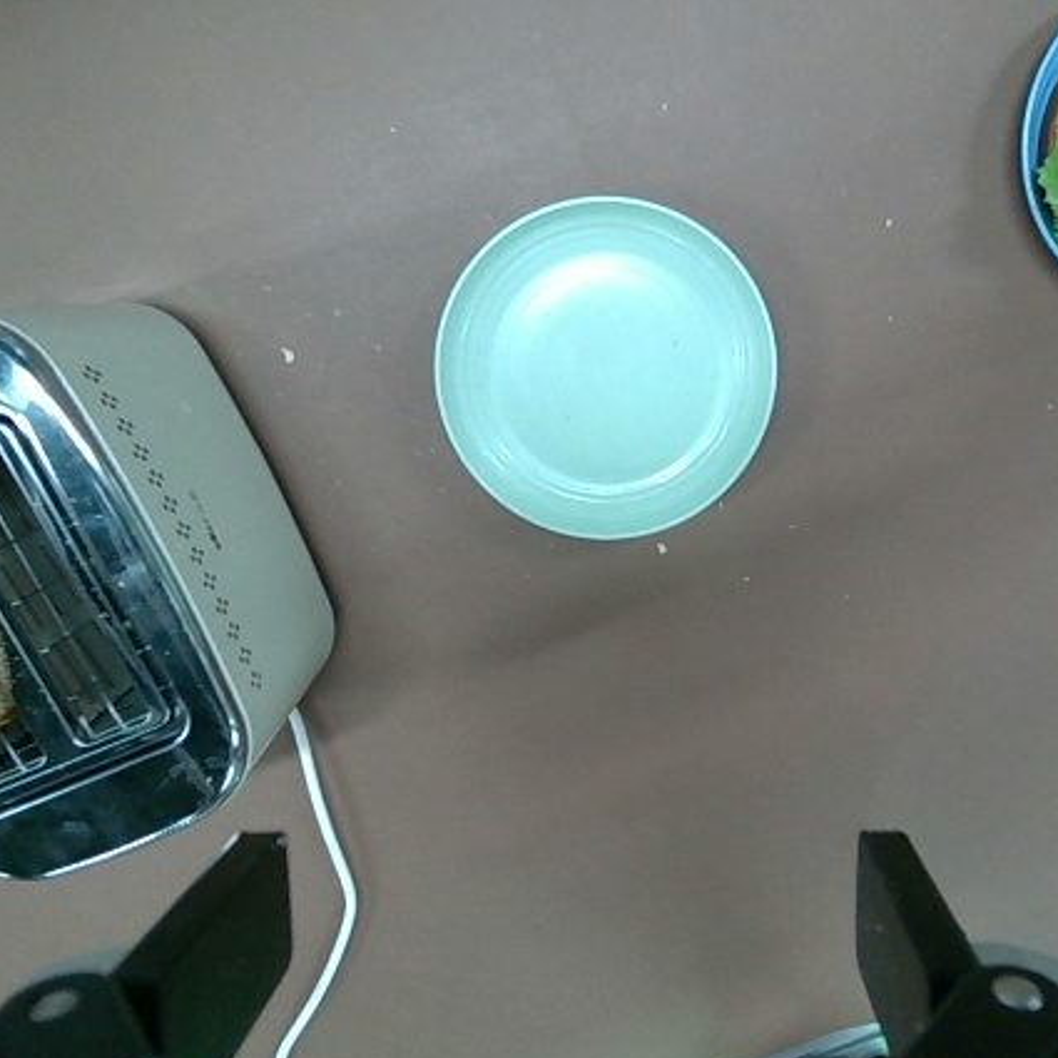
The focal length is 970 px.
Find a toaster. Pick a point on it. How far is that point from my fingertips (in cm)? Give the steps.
Where the fingertips would meet: pixel (578, 850), depth: about 16.4 cm
Toaster: pixel (68, 451), depth: about 40.0 cm
Ahead = object depth - fingertip depth = 40.0 - 16.4 = 23.6 cm
Right of the fingertips: about -22.8 cm
Down from the fingertips: about -7.6 cm
Distance = sqrt(ahead^2 + right^2 + down^2) = sqrt(23.6^2 + (-22.8)^2 + (-7.6)^2) = 33.7 cm
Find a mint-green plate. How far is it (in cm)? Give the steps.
Location: (606, 339)
Opposite edges: (606, 197), (606, 538)
Span in the image = 538 - 197 = 341 px
Physical span: about 20.0 cm
Distance from the camera = focal length * physical span / span in the image = 970 * 20.0 / 341 = 56.9 cm
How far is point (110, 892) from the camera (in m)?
0.639
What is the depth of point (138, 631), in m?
0.416
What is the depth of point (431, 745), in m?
0.630
